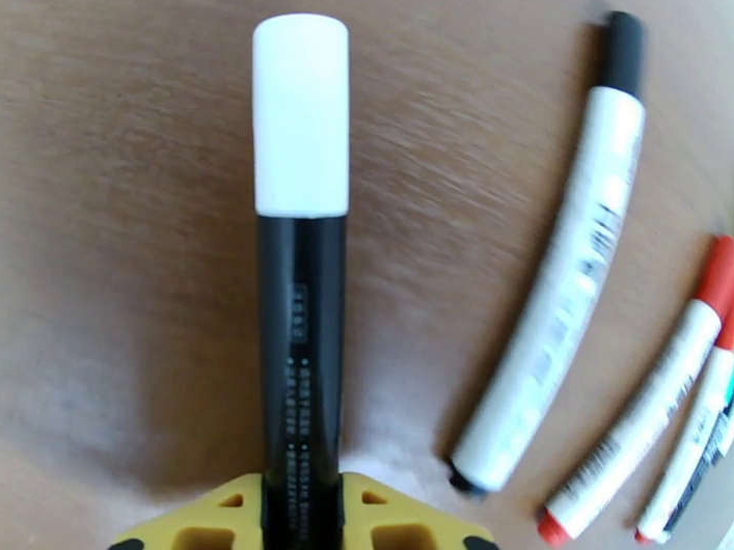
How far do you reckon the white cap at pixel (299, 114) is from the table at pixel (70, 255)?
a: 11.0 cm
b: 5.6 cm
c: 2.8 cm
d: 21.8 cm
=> b
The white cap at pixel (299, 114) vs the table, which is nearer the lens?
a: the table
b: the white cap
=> b
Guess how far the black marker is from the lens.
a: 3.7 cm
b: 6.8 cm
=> b
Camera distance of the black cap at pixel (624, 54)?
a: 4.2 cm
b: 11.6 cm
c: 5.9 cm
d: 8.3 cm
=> d
